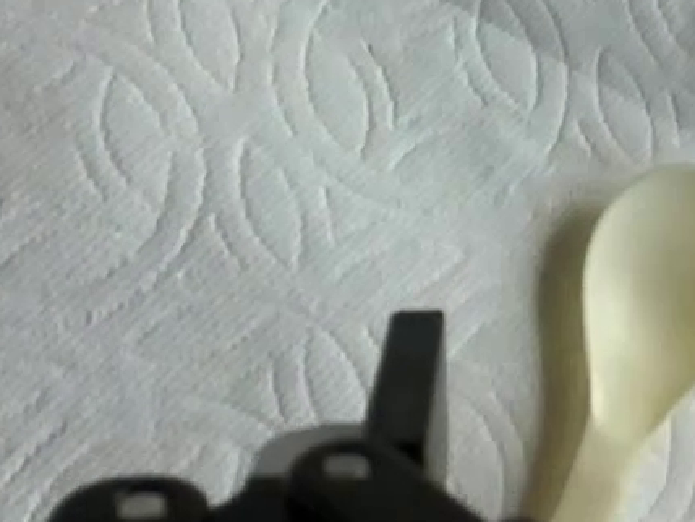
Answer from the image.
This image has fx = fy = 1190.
Query: If I'm looking through this camera, how far away is the paper towel at (x=47, y=179), in mm?
Result: 219 mm
Query: Tell me the distance from the viewpoint to the surface at (x=47, y=321). Measure in mm.
Result: 216 mm
Query: is the camera less than 130 mm away from the surface at (x=191, y=101)
Return a boolean.
Result: false
Query: what is distance of the surface at (x=477, y=158) to the camera
Measure in mm.
Result: 227 mm
